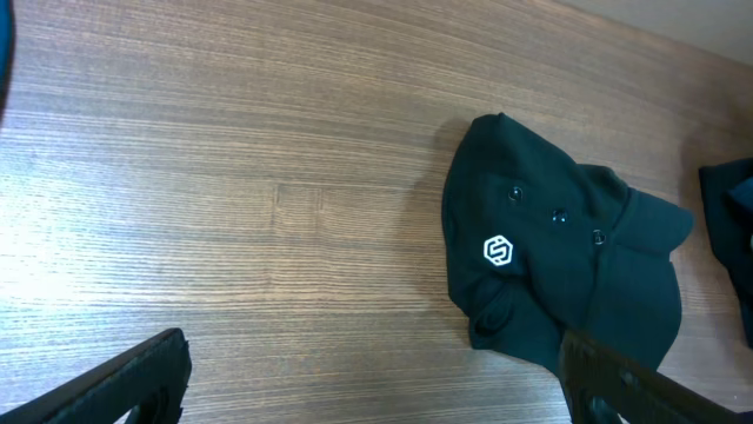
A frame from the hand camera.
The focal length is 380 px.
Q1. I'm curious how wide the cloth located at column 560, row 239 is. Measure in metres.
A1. 0.205 meters

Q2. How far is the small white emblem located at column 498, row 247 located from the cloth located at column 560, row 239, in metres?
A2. 0.052 meters

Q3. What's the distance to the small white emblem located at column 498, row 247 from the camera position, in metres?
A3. 0.309 meters

